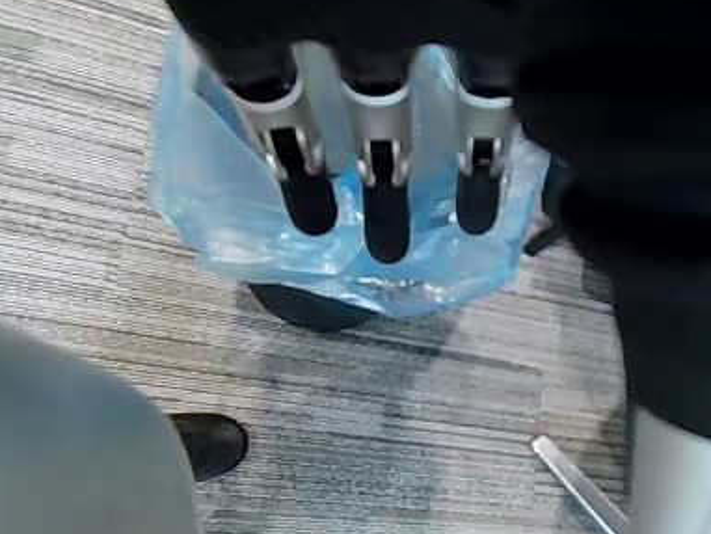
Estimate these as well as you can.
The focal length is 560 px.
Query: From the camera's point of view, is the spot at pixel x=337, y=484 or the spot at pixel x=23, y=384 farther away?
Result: spot at pixel x=337, y=484
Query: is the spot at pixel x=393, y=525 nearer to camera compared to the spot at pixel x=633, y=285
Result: No.
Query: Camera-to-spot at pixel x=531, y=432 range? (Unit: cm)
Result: 61.9
